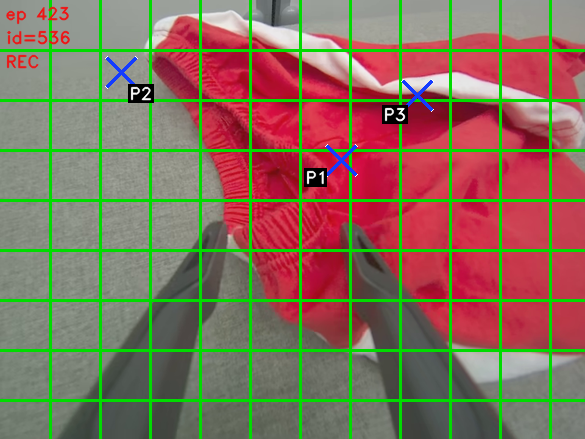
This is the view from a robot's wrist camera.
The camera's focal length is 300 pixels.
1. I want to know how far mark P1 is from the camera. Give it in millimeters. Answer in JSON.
{"result_mm": 161}
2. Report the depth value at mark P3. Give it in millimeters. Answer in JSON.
{"result_mm": 174}
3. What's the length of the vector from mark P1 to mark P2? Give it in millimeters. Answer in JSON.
{"result_mm": 183}
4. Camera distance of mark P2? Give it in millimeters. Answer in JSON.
{"result_mm": 217}
